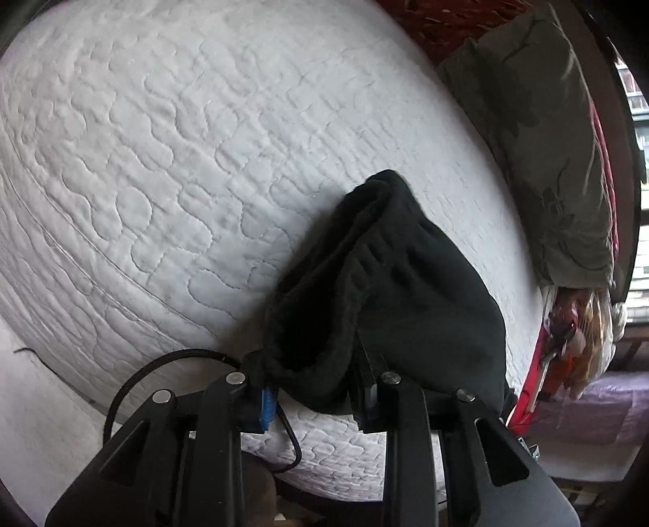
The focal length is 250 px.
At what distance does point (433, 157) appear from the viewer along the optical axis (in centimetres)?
19.6

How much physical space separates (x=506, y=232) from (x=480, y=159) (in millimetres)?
120

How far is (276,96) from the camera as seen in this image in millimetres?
123

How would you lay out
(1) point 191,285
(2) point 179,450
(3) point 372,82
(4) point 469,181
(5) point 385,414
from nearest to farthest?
(2) point 179,450, (5) point 385,414, (1) point 191,285, (3) point 372,82, (4) point 469,181

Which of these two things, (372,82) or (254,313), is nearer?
(254,313)

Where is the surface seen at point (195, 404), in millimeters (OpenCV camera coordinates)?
(-38, 45, 65)

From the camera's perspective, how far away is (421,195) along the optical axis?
181 mm

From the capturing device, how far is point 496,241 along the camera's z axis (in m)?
0.267

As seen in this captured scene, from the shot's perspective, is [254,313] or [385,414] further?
[254,313]

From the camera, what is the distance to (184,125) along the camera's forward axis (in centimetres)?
9.8

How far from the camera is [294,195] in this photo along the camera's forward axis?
12.7 centimetres

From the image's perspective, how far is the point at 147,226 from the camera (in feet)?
0.300

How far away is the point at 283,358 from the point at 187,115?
12.4 cm

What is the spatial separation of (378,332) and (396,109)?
18.1cm

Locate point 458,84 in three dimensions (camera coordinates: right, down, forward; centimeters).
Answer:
(23.9, -30.0, 28.1)

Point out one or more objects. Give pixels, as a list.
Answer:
- pants (385, 283)

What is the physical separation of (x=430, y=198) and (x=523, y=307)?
0.364 metres

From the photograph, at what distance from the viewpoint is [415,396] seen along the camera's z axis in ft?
0.217
